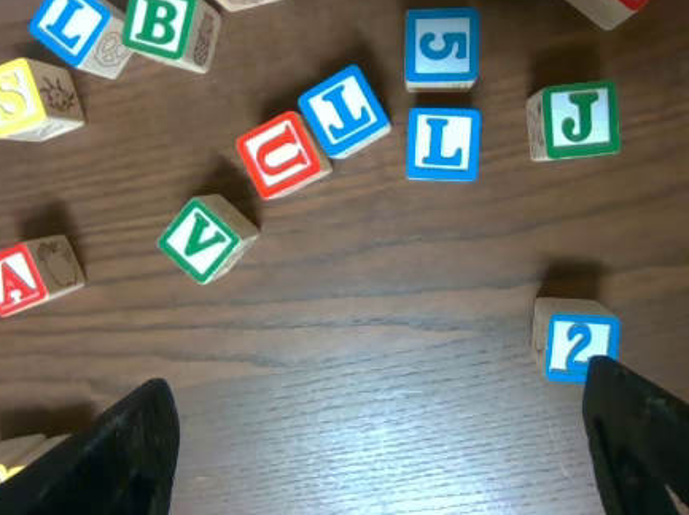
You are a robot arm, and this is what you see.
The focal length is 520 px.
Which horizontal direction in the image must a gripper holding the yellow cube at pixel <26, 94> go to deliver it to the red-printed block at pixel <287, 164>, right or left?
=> right
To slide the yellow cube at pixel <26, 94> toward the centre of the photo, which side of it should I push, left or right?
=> left
